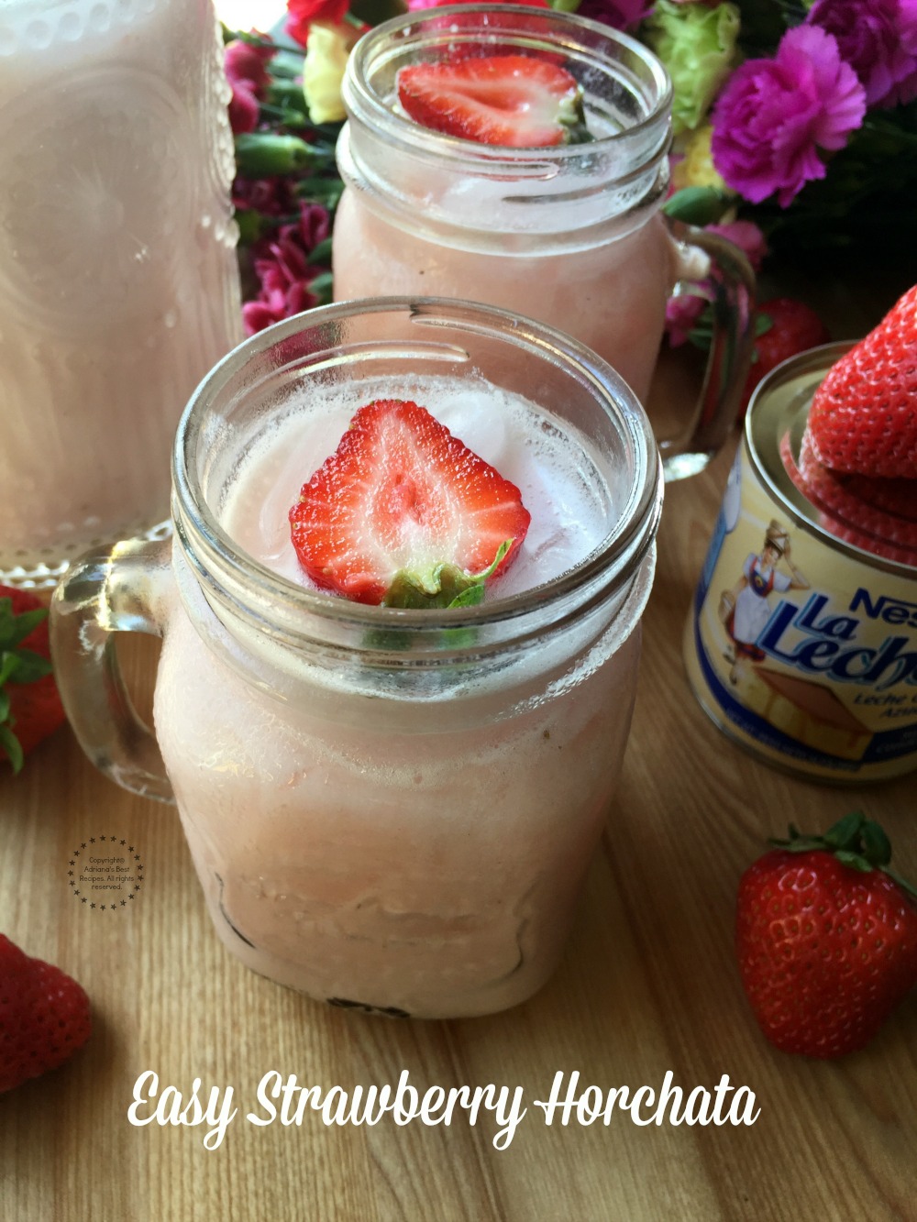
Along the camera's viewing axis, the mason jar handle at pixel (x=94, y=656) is 318 mm out.
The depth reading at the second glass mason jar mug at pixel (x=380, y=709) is 270 mm.
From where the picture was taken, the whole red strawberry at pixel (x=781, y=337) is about 446 mm away.
